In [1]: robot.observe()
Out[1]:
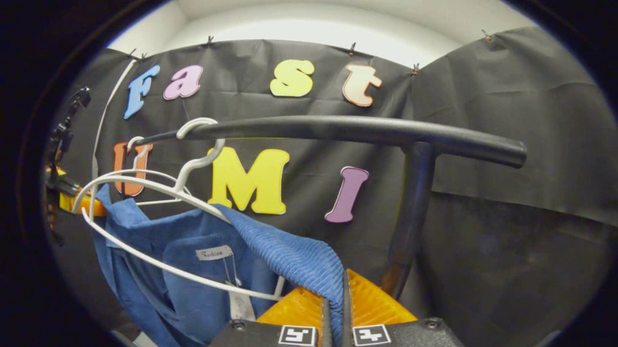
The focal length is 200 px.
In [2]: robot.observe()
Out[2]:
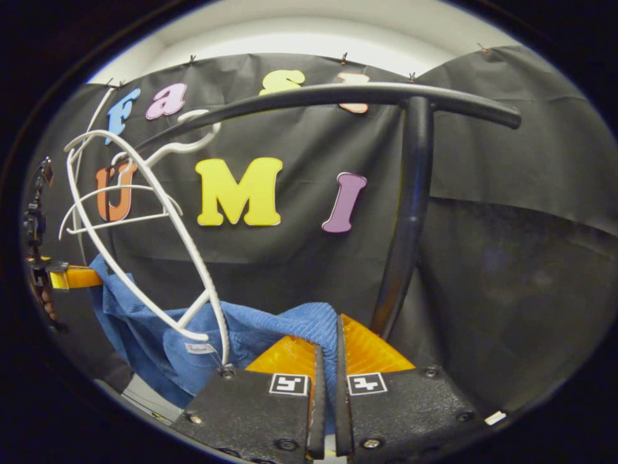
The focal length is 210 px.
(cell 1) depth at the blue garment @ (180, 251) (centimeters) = 17.6
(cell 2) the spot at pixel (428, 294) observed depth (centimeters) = 70.9
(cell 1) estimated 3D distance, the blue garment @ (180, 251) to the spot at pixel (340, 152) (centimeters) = 77.4
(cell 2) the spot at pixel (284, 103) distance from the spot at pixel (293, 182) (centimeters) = 70.6
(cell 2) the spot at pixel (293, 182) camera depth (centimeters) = 81.6
